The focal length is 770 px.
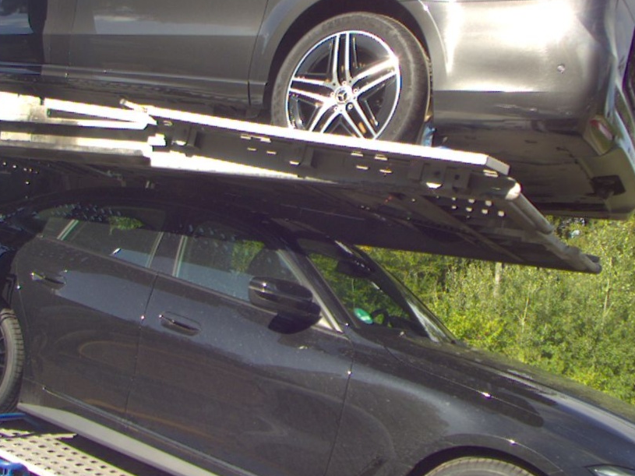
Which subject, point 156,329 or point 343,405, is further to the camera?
point 156,329

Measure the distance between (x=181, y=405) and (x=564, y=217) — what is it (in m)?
1.77

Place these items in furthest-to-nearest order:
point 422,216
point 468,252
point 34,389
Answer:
1. point 468,252
2. point 422,216
3. point 34,389

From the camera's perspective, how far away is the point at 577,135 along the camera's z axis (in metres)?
2.89

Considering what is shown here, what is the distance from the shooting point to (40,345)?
3.90 m

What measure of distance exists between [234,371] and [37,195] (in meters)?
4.14

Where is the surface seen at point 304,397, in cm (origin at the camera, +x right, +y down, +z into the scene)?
(-5, 63, 310)

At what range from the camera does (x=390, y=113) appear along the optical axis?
3098mm

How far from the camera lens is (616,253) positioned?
3.88 m

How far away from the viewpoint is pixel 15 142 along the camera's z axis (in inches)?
148

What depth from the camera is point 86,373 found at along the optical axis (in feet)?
11.7

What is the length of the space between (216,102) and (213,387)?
52.9 inches

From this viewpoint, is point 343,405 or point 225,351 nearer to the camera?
point 343,405

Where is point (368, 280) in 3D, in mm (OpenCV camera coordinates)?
(209, 174, 3227)

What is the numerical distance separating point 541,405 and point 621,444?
300 mm

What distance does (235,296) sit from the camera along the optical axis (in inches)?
135

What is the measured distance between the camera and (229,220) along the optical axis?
12.1 feet

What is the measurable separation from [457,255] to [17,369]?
271 centimetres

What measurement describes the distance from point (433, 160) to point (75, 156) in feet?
6.01

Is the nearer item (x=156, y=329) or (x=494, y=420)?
(x=494, y=420)

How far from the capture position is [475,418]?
2.78 metres

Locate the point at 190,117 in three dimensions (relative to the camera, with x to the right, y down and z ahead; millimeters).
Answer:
(-551, -497, 3353)

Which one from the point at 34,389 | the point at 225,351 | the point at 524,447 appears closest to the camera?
the point at 524,447
